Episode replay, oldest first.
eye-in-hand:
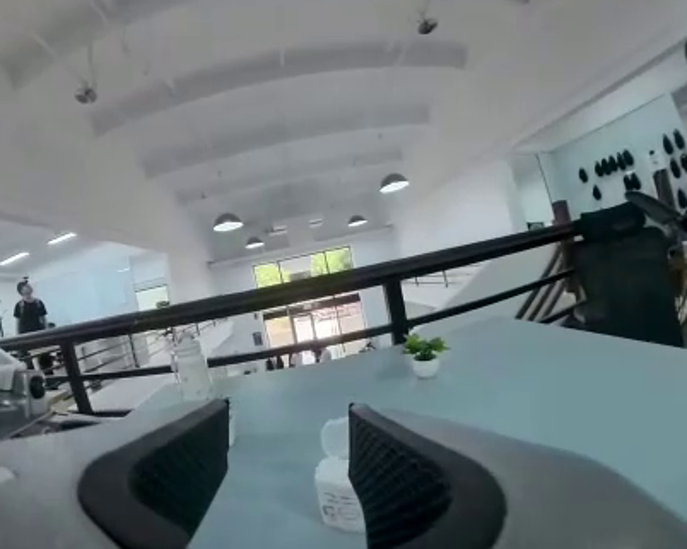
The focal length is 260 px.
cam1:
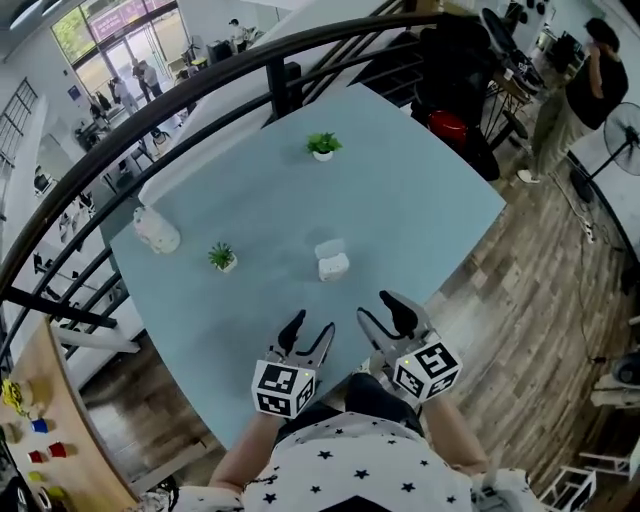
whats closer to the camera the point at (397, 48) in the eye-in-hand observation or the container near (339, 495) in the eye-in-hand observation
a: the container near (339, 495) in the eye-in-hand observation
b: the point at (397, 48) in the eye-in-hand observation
a
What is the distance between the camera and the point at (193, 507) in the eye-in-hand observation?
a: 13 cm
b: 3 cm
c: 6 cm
c
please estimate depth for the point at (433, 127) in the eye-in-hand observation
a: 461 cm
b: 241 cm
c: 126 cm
a
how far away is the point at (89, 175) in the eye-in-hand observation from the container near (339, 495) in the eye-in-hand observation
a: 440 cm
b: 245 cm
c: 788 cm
a
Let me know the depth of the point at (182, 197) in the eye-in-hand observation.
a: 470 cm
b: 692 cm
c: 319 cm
a
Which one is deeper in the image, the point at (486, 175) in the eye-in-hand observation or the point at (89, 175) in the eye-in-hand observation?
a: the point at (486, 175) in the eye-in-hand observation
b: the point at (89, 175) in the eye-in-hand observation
a
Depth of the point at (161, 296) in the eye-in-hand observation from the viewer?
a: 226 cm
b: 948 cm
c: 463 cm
c
